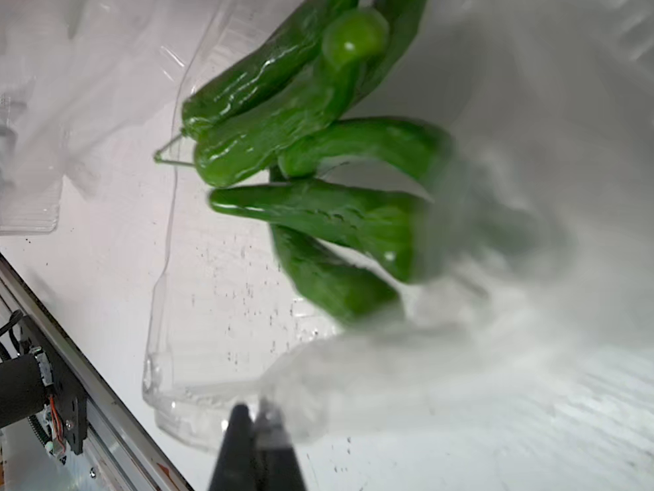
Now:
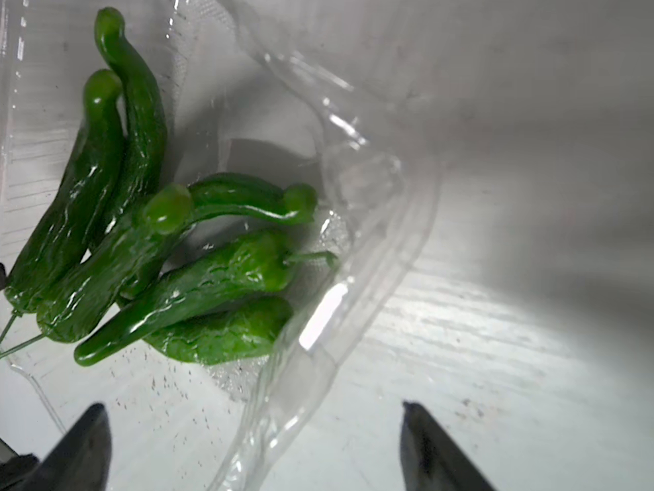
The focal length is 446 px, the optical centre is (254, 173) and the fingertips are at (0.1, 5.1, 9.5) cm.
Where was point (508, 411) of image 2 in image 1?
out of view
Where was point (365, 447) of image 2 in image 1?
[516, 462]
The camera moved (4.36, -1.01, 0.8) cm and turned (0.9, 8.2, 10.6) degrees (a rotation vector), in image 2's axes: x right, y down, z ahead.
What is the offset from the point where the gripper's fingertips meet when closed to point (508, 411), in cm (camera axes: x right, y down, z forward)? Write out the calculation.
Match in image 1: out of view, so can't triangulate
Estimated depth ≈ 12.0 cm
Right of the camera ≈ 6.9 cm
Down from the camera ≈ 6.0 cm
From the fingertips = (right, down, depth) − fingertips = (6.9, 6.0, 12.0) − (0.1, 5.1, 9.5) = (6.8, 0.9, 2.5) cm
If I closed now, would that point be between the fingertips? no
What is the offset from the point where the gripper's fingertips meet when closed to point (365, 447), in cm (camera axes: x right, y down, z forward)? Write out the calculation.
Match in image 1: (516, 462)
Lens distortion: small
With the camera's turn undone = (516, 462) rotated by (-0.9, -8.2, -10.6) degrees = (483, 405)
Parallax in x = 483 − 365 = 118 px
Pixels from centre = 483 − 254 = 229 px
Depth = (focal length × move right − pixels from centre × move ahead) / parallax = (446 × 4.36 − 229 × 0.8) / 118 = (1944.56 − 183.2) / 118 = 1761.36 / 118 = 14.9 cm
Right of the camera ≈ 3.7 cm
Down from the camera ≈ 8.5 cm
From the fingertips = (right, down, depth) − fingertips = (3.7, 8.5, 14.9) − (0.1, 5.1, 9.5) = (3.6, 3.4, 5.4) cm
If I closed now, would that point be between the fingertips? no
